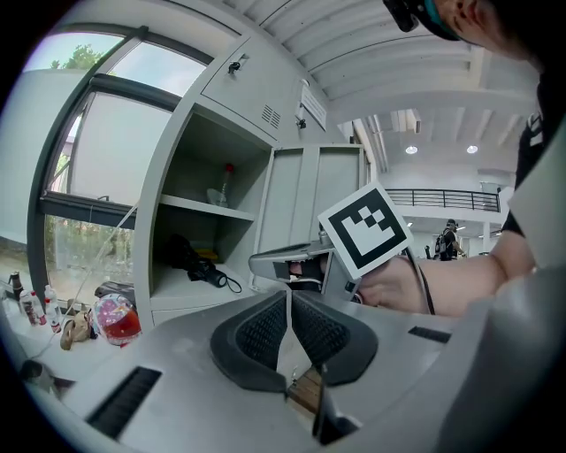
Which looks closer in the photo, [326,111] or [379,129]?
[326,111]

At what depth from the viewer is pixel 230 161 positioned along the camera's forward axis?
0.523 meters

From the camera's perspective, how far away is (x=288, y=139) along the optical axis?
0.411 m

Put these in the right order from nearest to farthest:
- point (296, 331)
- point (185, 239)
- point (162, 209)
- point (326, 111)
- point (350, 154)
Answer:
point (296, 331), point (350, 154), point (185, 239), point (162, 209), point (326, 111)

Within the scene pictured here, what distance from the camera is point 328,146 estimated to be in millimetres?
309

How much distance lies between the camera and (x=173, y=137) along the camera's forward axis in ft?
0.612

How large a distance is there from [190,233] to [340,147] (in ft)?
2.218

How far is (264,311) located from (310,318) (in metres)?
0.032

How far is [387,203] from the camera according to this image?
0.097 meters

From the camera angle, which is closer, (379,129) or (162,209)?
(162,209)

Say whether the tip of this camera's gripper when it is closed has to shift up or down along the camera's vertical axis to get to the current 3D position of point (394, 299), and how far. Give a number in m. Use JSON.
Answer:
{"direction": "down", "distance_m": 0.027}

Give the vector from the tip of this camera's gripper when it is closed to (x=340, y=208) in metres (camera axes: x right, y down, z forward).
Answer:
(0.041, -0.069, 0.001)

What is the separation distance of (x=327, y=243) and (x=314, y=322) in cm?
7.4

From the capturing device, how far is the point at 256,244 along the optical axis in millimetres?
353

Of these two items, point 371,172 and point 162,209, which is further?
point 371,172

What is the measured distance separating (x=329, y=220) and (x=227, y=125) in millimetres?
350

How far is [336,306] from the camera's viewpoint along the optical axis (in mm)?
74

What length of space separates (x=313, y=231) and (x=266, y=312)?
25.0 cm

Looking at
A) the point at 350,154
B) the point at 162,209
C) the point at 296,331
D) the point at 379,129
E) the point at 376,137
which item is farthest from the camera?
the point at 376,137

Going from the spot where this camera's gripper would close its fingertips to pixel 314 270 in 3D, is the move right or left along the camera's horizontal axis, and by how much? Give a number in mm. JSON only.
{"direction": "right", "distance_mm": 24}

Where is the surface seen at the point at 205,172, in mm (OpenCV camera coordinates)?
(-365, -249, 540)

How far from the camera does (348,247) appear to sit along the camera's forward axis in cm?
10.6

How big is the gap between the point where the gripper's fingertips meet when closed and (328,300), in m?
0.034

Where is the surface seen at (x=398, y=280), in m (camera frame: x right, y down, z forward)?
(0.120, 0.058, 0.110)

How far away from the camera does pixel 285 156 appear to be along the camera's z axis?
36.6cm

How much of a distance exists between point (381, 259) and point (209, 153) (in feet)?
2.001

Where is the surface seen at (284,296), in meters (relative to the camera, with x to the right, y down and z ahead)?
(0.000, 0.056, 0.098)
